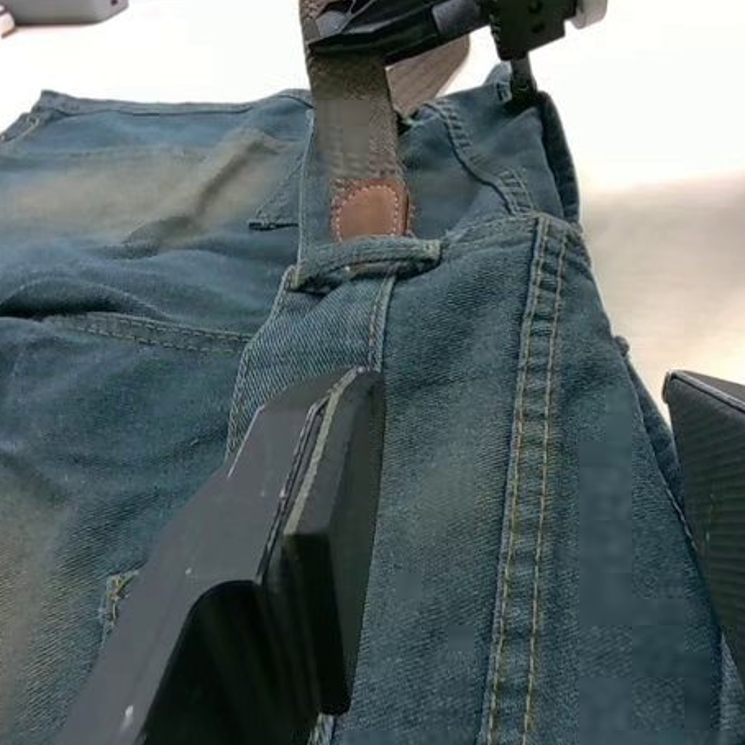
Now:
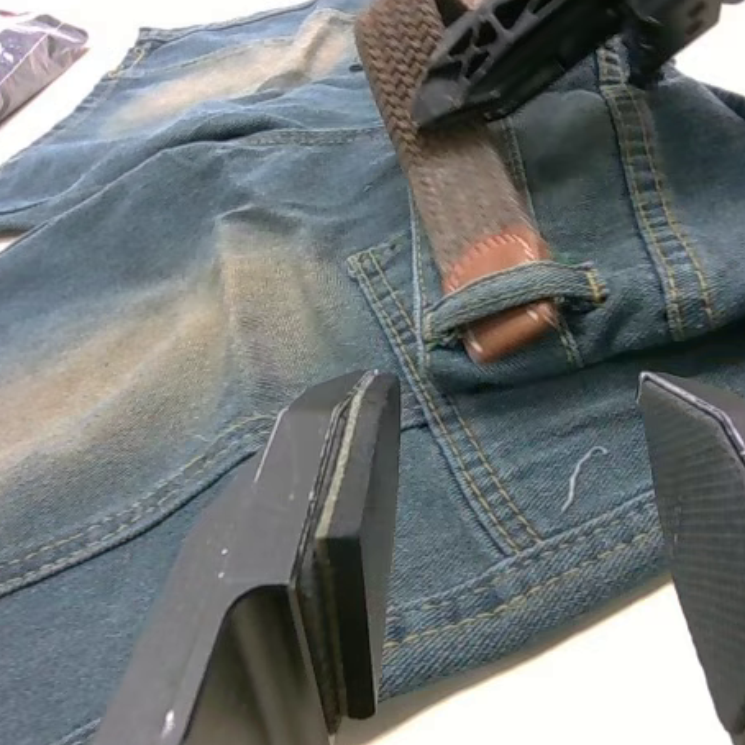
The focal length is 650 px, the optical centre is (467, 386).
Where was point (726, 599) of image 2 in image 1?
on the gripper
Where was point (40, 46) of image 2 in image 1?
out of view
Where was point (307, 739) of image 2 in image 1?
on the gripper
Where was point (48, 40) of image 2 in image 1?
out of view
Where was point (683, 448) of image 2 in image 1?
on the gripper
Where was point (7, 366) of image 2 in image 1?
out of view
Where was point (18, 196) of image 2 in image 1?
out of view
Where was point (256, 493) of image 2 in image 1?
on the gripper
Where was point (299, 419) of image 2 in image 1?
on the gripper
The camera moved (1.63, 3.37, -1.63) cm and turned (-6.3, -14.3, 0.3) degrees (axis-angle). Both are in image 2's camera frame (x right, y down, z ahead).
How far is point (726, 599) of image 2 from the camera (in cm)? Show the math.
Match in image 1: it moves with the camera, so can't triangulate
Depth by eye ≈ 7.6 cm
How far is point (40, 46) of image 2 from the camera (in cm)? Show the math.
Match in image 1: out of view, so can't triangulate
Depth by eye ≈ 49.7 cm
